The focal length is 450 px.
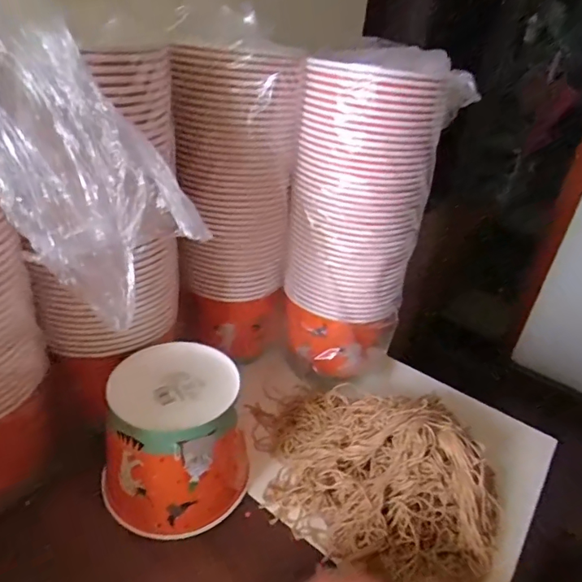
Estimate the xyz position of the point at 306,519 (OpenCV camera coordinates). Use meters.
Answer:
(0.016, 0.248, 0.492)

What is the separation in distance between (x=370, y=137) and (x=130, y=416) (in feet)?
1.20

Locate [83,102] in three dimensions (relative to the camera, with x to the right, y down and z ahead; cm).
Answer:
(-14.5, -13.1, 31.7)

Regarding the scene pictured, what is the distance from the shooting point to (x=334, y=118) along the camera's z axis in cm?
48.4

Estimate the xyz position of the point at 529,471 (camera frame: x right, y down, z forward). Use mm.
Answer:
(326, 247, 621)

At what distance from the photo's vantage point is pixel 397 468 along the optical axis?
1.567 feet

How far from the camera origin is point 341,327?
2.058 feet

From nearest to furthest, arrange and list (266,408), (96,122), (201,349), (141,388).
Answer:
1. (96,122)
2. (141,388)
3. (201,349)
4. (266,408)

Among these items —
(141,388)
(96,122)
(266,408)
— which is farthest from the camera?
(266,408)

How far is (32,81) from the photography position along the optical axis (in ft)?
1.00

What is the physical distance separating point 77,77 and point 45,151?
57 millimetres

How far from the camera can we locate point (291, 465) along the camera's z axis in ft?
1.79

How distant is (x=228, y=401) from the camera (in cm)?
44.9

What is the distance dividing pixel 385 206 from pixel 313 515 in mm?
350

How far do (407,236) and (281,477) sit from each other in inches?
12.83

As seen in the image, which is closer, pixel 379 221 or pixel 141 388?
pixel 141 388

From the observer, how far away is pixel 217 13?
1.817 feet

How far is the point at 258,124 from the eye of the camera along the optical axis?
19.63 inches

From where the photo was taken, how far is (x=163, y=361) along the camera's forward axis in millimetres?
497

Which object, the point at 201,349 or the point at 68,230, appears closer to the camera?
the point at 68,230

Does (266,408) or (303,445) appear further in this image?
(266,408)

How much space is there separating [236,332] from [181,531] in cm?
26.4

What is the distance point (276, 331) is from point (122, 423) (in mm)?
304
